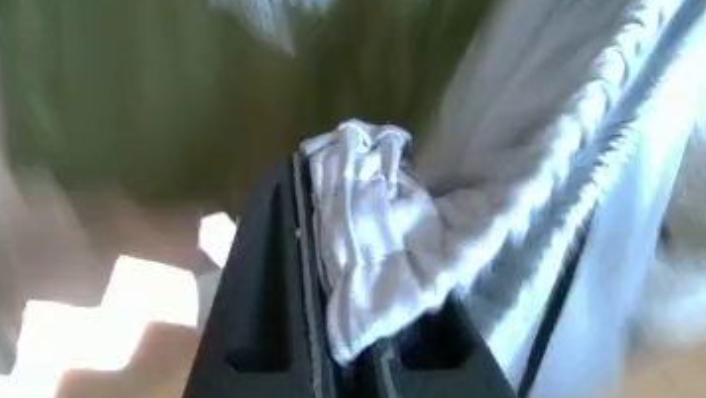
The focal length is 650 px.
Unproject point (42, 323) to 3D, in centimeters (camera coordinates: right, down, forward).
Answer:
(-48.3, 19.3, 93.4)

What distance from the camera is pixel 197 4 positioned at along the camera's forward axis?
1.763 feet

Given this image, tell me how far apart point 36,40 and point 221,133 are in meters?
0.195

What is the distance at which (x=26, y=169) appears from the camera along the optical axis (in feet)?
2.238

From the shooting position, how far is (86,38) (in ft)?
1.838

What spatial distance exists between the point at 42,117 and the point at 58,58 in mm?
85

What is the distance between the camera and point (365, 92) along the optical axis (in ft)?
1.940

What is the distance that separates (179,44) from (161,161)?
146 millimetres

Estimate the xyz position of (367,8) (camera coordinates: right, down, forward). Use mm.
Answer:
(9, -158, 532)

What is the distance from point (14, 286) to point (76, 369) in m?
0.278

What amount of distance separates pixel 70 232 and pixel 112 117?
0.271 m

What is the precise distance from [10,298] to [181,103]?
0.442 metres

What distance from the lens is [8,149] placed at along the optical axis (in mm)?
662

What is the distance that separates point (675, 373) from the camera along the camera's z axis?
4.263 feet

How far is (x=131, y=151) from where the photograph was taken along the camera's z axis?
2.150 feet

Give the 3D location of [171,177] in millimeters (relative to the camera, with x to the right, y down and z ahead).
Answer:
(-200, -25, 677)

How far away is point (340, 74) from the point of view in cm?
58.2

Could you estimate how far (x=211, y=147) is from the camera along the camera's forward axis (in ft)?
2.134
